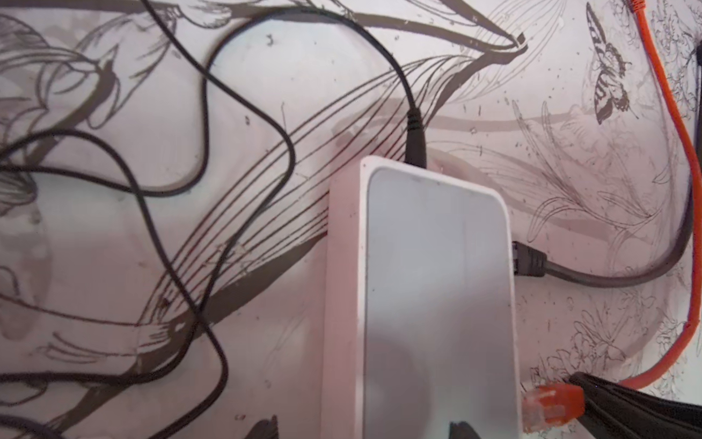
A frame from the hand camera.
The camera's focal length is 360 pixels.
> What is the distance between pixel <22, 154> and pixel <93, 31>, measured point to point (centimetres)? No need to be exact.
4 centimetres
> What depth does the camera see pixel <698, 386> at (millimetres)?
246 millimetres
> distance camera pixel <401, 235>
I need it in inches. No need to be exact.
4 inches
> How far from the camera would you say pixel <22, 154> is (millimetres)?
91 millimetres
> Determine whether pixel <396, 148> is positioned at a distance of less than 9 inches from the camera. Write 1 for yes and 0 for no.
1
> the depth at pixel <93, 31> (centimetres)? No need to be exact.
10 centimetres
